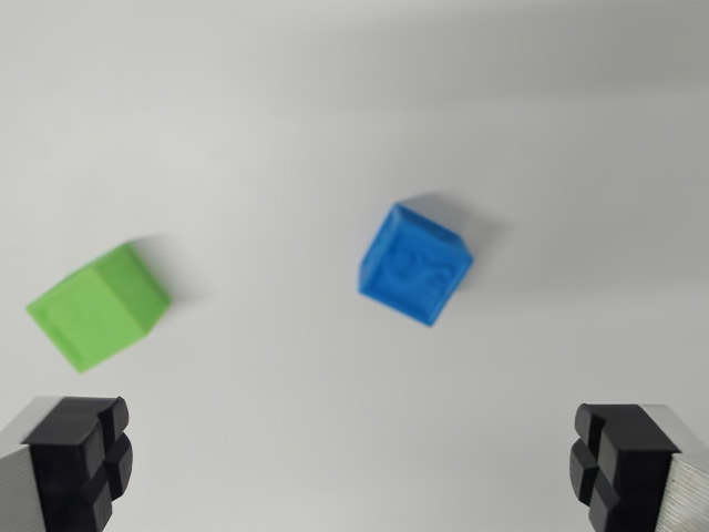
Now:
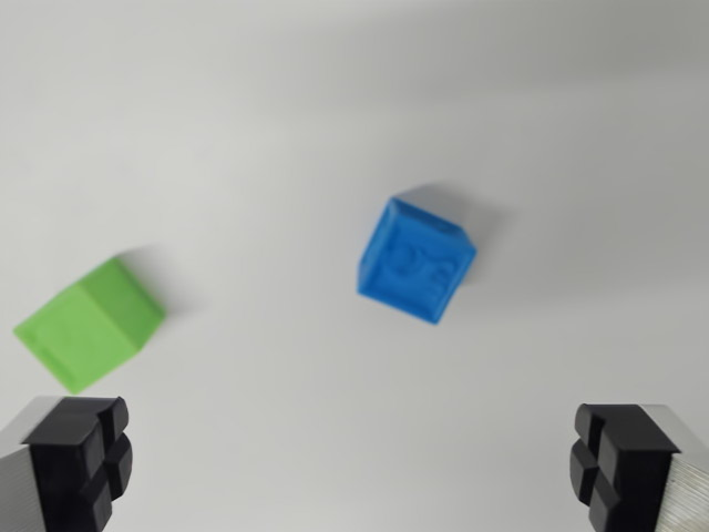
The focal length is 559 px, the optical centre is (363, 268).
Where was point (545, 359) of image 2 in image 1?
[532, 366]
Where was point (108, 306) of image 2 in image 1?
[118, 290]
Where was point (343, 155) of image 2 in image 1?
[352, 160]
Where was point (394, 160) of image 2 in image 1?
[401, 167]
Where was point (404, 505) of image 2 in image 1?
[388, 499]
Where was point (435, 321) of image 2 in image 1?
[431, 324]
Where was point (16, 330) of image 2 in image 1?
[27, 308]
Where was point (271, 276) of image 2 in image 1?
[276, 271]
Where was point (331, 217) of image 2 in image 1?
[337, 218]
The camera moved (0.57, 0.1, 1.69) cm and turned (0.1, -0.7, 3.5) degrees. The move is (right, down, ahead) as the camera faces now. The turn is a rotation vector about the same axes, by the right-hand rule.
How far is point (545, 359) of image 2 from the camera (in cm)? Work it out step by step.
In image 1: (532, 366)
Lens distortion: small
With the camera's turn undone = (532, 366) rotated by (-0.1, 0.7, -3.5) degrees = (545, 357)
Disparity in y = 357 − 359 = -2 px, too small to triangulate
Estimated depth ≈ 40.3 cm
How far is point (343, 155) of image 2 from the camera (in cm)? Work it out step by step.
In image 1: (352, 160)
Lens distortion: small
With the camera's turn undone = (352, 160) rotated by (-0.1, 0.7, -3.5) degrees = (352, 162)
Disparity in x = 352 − 343 = 9 px, too small to triangulate
Estimated depth ≈ 35.7 cm
